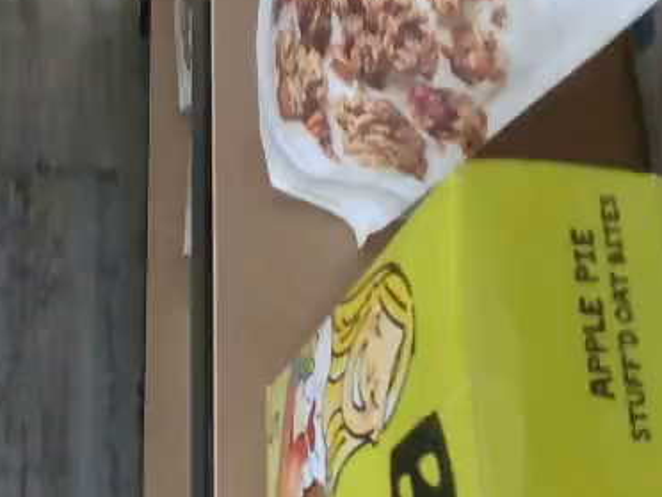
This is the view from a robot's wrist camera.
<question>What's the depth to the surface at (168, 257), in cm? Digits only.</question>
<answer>101.1</answer>
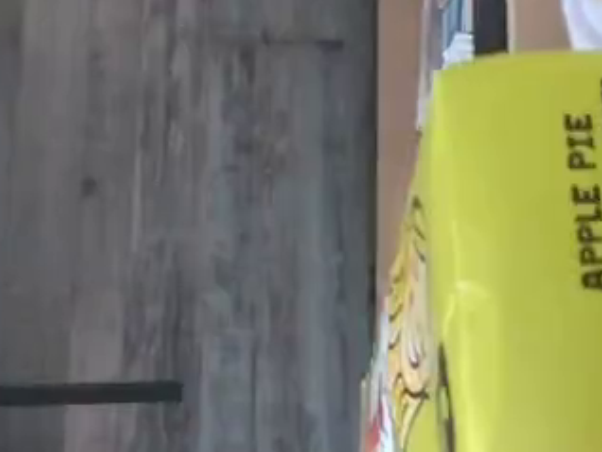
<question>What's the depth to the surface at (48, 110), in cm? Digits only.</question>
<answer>110.8</answer>
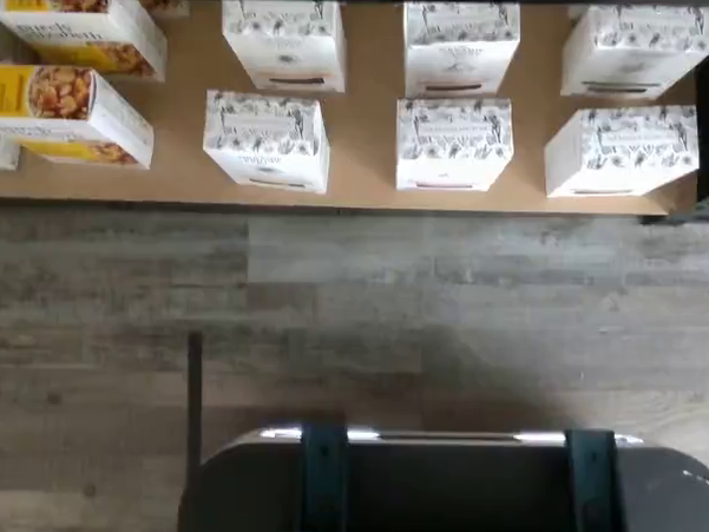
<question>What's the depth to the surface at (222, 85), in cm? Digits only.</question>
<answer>95.5</answer>
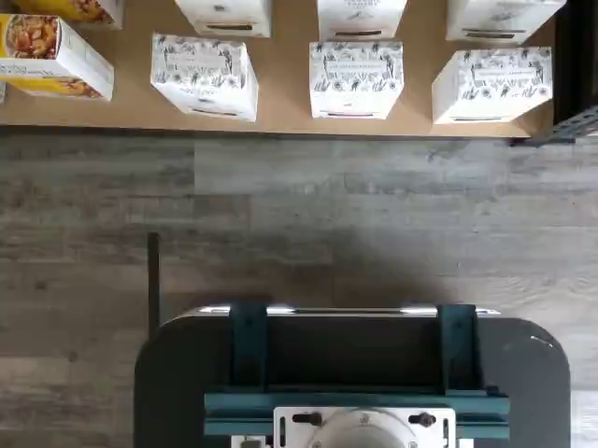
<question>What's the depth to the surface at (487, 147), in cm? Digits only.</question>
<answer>97.0</answer>
